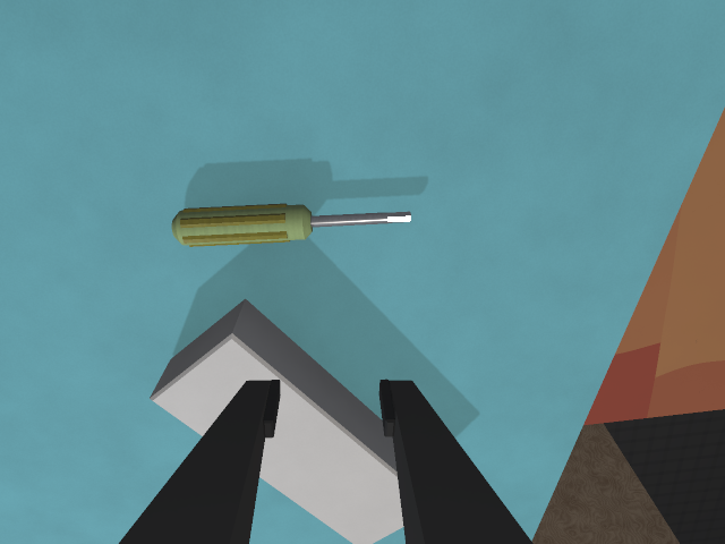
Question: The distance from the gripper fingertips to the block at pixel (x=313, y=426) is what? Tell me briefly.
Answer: It measures 107 millimetres.

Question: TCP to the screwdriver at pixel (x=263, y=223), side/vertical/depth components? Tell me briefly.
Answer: Shift 28 millimetres left, 19 millimetres up and 83 millimetres forward.

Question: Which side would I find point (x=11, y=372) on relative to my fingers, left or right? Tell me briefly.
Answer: Left, no doubt.

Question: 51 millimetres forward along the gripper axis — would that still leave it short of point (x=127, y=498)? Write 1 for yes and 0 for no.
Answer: 1

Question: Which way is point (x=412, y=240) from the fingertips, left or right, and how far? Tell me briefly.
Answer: Close to 37 millimetres right.

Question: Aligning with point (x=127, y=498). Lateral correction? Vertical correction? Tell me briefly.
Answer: 132 millimetres left and 167 millimetres down should do it.

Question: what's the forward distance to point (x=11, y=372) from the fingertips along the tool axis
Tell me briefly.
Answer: Estimated 107 millimetres.

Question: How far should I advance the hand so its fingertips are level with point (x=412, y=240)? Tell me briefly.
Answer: Point (x=412, y=240): 97 millimetres.

